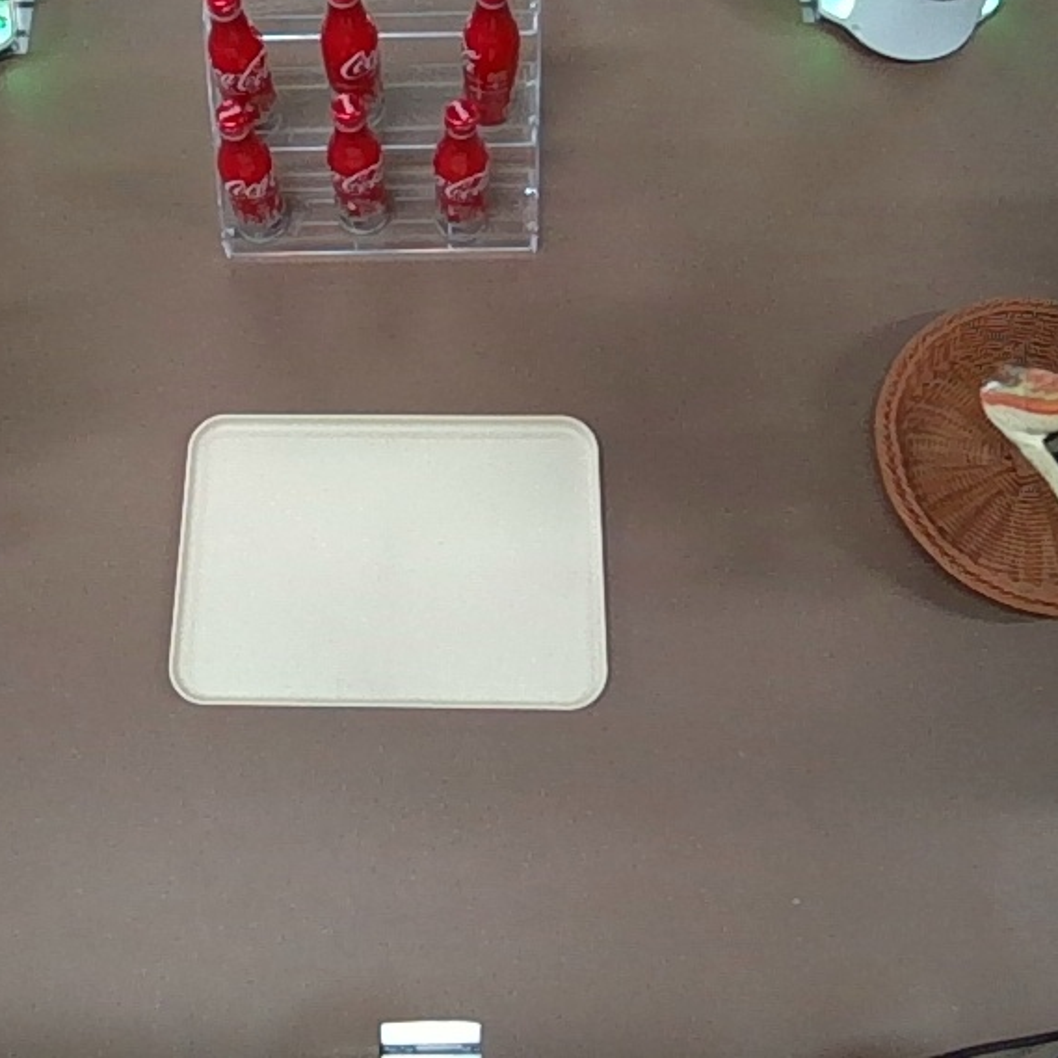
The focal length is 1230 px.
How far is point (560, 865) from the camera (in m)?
0.977
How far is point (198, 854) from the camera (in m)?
0.993
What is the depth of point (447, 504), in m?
1.092
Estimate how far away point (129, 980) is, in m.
0.959
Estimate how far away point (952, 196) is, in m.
1.192
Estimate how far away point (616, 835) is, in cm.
98.5
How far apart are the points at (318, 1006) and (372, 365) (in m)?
0.542
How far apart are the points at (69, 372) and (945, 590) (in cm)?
81.1
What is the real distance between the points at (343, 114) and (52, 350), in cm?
36.9
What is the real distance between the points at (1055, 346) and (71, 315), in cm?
91.3
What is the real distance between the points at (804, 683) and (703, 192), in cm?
47.6
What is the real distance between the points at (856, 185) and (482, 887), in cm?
74.2
